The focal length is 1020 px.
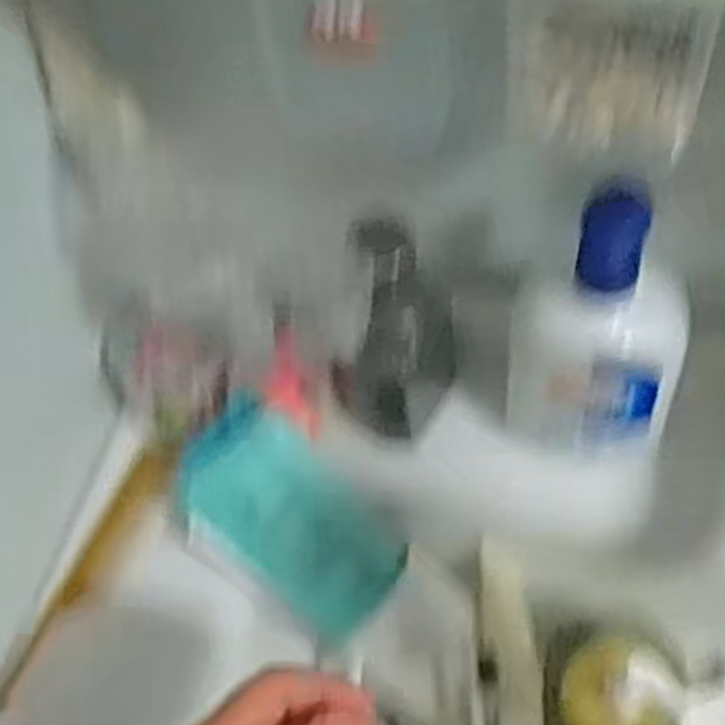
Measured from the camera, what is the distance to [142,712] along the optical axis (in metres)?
0.55

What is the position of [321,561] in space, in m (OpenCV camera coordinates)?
(-0.023, 0.113, 0.578)

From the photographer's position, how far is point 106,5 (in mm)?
514

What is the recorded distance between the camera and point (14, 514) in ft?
1.82

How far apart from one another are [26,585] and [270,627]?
13.7 cm

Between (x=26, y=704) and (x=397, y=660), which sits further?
(x=397, y=660)

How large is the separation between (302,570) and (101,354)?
0.17 m

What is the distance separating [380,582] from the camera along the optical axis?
59.1 cm

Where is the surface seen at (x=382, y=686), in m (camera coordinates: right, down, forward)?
(0.011, 0.189, 0.590)

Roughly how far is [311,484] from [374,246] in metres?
0.16

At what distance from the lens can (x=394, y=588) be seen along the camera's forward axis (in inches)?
23.25

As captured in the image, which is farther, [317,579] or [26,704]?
[317,579]

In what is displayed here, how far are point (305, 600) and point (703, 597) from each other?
23.5 cm

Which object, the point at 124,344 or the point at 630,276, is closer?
the point at 630,276

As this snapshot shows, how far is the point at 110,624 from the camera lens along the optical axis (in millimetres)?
561

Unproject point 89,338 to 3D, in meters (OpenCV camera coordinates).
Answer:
(-0.153, -0.013, 0.585)

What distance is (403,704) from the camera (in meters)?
0.59

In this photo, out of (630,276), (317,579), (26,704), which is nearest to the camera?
(630,276)

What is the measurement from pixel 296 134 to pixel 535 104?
17.5cm

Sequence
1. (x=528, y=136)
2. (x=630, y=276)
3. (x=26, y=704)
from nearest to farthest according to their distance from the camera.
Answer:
1. (x=528, y=136)
2. (x=630, y=276)
3. (x=26, y=704)

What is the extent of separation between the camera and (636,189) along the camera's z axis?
444mm

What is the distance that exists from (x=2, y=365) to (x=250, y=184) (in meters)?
0.16

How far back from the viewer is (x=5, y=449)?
54.4cm
